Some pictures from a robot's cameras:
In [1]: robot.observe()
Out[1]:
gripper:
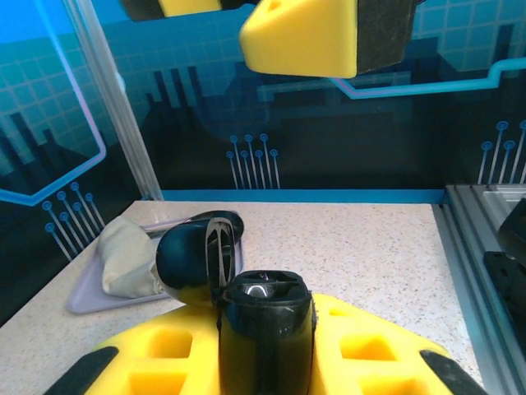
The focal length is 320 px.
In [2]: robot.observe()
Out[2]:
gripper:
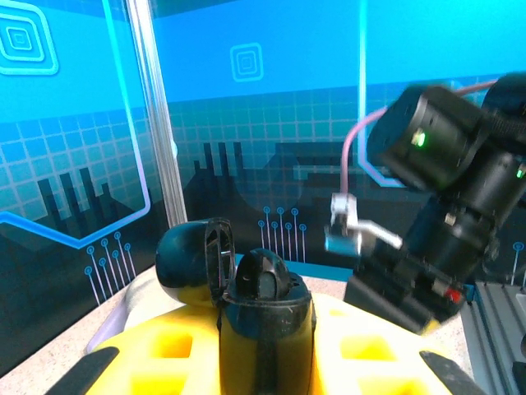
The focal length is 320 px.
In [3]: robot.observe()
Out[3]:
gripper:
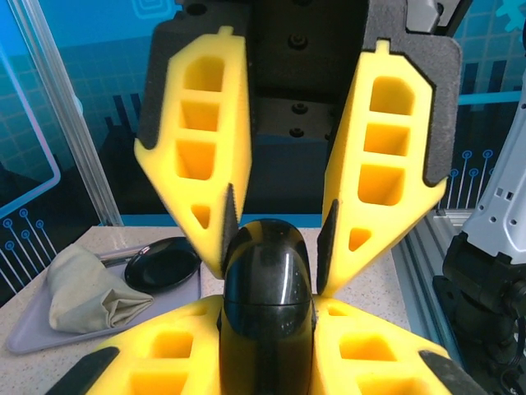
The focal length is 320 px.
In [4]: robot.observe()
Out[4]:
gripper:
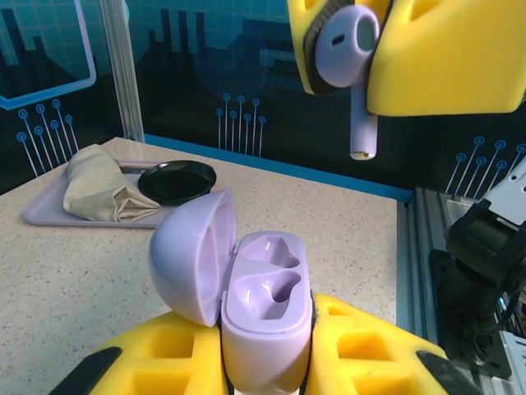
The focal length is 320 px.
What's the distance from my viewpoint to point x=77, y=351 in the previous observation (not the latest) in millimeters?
Somewhere near 477 mm.
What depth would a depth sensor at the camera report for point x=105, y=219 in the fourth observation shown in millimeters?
Roughly 525 mm.
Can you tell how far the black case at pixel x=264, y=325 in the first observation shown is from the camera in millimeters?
Looks like 61 mm.
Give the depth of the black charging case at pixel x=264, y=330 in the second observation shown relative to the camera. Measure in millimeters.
61 mm.
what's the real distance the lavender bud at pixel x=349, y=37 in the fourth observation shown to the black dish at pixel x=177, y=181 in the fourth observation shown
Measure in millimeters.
The distance is about 605 mm.
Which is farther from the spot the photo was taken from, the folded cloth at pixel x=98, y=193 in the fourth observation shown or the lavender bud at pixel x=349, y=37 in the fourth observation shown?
My answer is the folded cloth.
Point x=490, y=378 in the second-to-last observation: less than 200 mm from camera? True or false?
False.
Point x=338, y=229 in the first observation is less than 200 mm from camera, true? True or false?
False.
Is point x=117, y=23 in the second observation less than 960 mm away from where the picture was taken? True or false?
True.
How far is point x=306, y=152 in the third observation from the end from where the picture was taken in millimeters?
I'd estimate 711 mm.
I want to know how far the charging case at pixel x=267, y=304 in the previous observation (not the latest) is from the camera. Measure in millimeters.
Estimated at 62 mm.
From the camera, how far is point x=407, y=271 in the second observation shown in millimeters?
239 mm, roughly.
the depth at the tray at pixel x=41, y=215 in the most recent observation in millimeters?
Depth: 538 mm.
